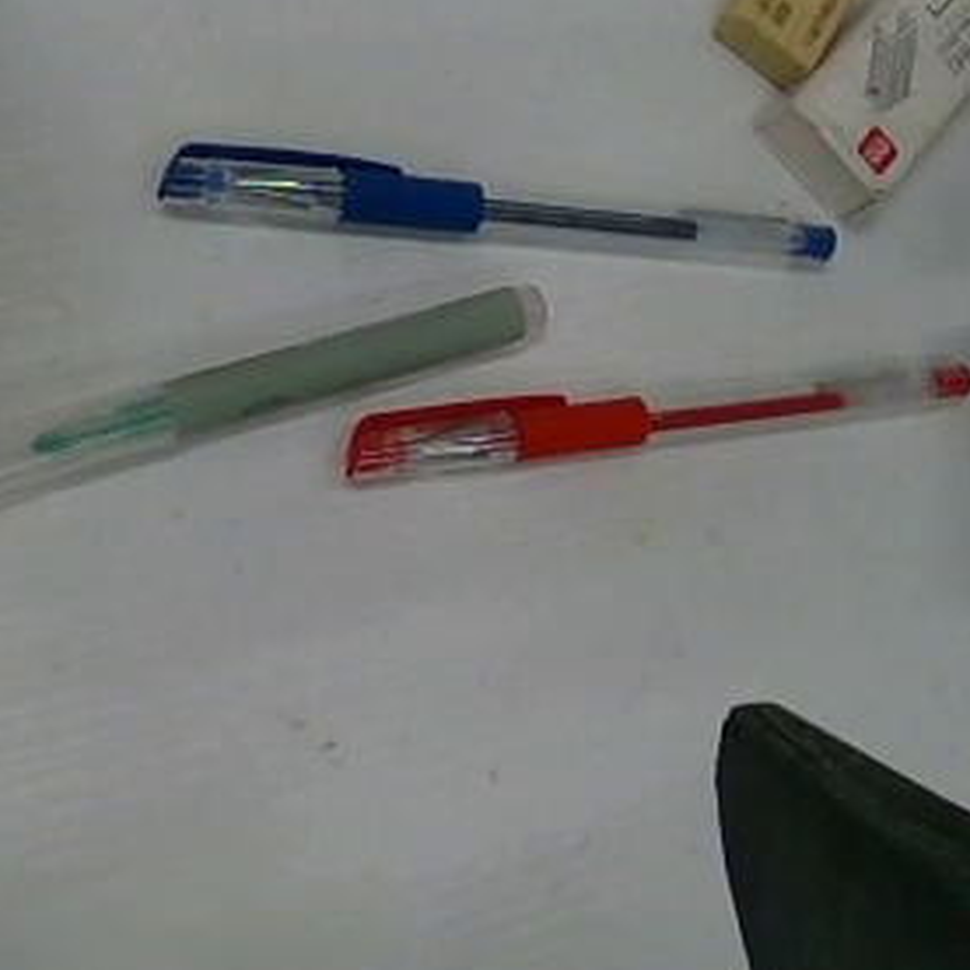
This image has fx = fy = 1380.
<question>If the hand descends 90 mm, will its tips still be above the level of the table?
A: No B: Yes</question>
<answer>B</answer>
